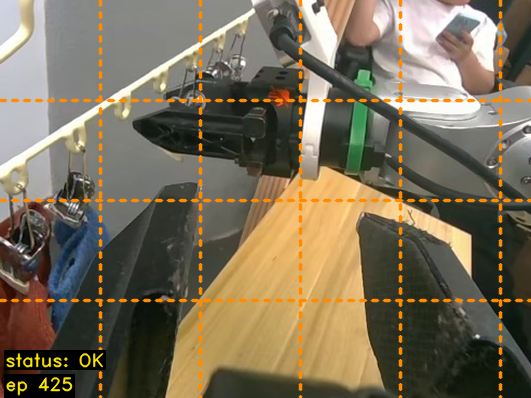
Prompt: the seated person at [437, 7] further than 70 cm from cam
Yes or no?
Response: yes

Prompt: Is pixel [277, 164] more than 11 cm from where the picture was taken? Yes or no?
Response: yes

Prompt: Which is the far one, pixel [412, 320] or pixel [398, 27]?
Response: pixel [398, 27]

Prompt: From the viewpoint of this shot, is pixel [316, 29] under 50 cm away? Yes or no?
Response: yes

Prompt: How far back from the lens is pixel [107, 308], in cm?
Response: 6.1 cm

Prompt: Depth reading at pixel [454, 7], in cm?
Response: 105.7 cm

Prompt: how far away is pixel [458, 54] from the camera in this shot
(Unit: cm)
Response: 107.3 cm

